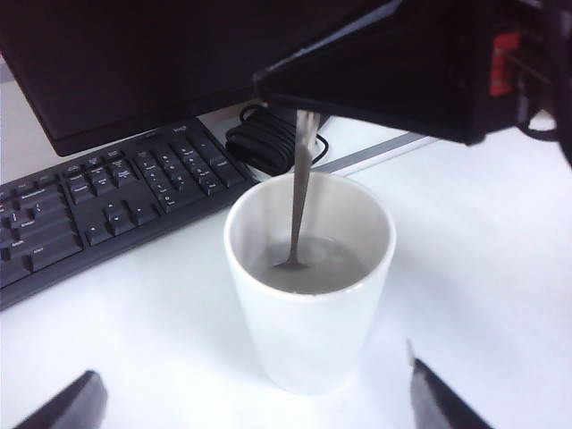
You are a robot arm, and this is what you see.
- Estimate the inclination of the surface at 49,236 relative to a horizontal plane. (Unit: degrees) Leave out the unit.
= 3
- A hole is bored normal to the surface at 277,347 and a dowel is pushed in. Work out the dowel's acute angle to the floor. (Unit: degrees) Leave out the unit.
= 3
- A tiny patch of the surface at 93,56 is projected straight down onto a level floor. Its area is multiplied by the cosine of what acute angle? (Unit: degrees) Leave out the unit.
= 89
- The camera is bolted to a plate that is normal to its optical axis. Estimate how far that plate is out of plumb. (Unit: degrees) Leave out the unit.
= 46
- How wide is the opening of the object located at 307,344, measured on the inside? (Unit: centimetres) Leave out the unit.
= 7.9
